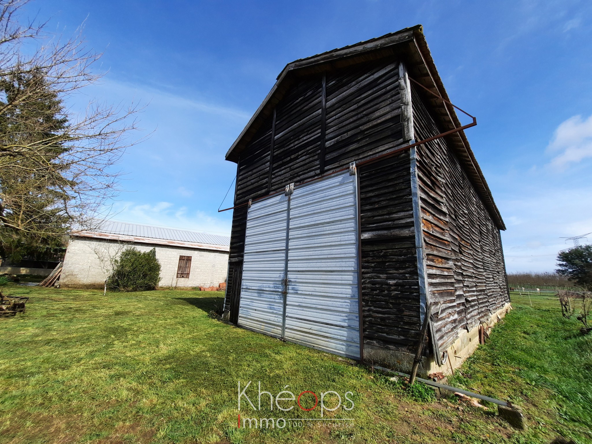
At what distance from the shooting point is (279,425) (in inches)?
135

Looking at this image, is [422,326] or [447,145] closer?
[422,326]

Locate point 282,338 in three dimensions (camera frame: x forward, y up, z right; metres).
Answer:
(7.61, -3.68, -0.44)

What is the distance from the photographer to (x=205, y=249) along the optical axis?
23.4 meters

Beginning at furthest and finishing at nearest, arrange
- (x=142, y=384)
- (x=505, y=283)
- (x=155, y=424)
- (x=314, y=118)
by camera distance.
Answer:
(x=505, y=283) → (x=314, y=118) → (x=142, y=384) → (x=155, y=424)

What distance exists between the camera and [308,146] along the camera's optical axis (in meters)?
8.34

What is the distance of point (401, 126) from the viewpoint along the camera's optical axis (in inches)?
235

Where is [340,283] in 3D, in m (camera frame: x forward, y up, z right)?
(6.42, -1.64, 1.18)

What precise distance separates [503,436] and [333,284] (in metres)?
3.92

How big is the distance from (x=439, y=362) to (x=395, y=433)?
7.32 ft

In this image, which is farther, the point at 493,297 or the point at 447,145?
the point at 493,297

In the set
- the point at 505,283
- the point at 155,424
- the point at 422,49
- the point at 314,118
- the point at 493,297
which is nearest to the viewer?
the point at 155,424

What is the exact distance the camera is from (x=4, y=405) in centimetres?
350

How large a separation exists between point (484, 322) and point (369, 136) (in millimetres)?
9395

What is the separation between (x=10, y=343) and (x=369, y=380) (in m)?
8.68

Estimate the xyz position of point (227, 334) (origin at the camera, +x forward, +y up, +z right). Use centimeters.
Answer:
(812, -380, -231)

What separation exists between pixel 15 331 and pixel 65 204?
12.8ft

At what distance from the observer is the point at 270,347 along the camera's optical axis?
22.3 ft

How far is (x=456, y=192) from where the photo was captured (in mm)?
9305

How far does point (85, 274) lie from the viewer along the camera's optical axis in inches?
715

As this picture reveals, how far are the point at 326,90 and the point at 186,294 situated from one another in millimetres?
17231

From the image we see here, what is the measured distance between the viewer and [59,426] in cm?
312

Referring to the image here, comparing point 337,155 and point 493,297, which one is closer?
point 337,155
